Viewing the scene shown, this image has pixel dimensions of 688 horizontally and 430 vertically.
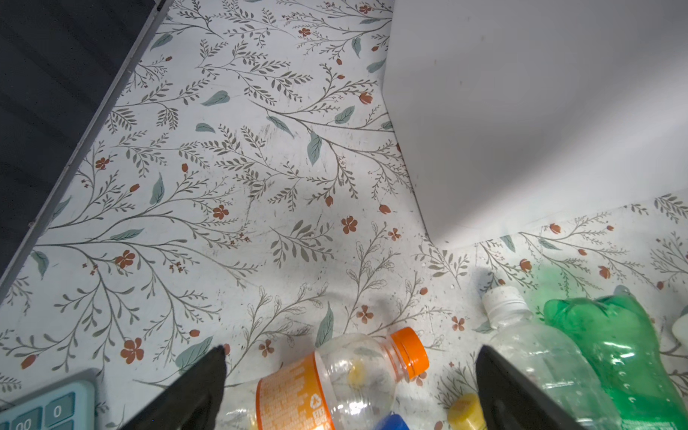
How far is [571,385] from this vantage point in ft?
0.511

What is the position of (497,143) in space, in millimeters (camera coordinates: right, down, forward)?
(78, -34, 126)

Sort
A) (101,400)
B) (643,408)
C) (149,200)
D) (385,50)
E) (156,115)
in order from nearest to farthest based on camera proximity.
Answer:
(643,408) < (101,400) < (149,200) < (156,115) < (385,50)

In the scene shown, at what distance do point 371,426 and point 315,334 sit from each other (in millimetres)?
77

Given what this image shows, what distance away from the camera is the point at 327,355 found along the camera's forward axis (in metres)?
0.169

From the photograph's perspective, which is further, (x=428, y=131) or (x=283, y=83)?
(x=283, y=83)

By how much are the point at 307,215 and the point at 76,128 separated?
12.90 inches

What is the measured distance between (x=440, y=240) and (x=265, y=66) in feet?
0.925

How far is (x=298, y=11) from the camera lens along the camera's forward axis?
351mm

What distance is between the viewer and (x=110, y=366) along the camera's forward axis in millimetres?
209

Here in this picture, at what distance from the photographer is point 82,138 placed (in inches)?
13.23

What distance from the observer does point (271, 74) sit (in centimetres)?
31.3

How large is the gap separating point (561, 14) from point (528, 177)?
2.22 inches

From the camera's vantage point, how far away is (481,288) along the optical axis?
0.764ft

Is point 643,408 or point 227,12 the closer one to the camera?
point 643,408

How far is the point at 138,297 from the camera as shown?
0.743 ft

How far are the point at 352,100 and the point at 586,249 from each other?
0.937 ft

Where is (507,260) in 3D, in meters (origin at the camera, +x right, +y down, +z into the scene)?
(0.159, 0.042, 0.242)

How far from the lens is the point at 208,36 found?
1.089 ft

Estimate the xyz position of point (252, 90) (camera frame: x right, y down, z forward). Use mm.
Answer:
(-108, -138, 304)

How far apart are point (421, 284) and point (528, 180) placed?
141 mm

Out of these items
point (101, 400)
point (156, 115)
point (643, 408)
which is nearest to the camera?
point (643, 408)

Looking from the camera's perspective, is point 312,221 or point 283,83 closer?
point 312,221
